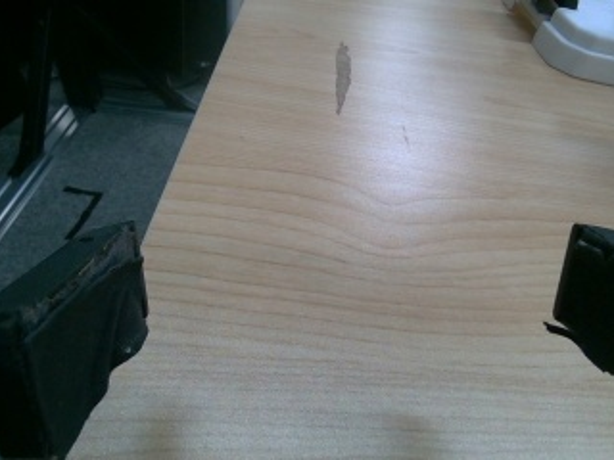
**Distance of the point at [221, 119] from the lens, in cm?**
~25.7 centimeters

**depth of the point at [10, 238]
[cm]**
~102.7 centimeters

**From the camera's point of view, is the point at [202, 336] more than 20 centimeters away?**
no

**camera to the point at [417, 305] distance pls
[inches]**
~7.1 inches

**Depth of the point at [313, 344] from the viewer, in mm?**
~162 millimeters

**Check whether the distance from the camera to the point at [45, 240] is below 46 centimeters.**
no

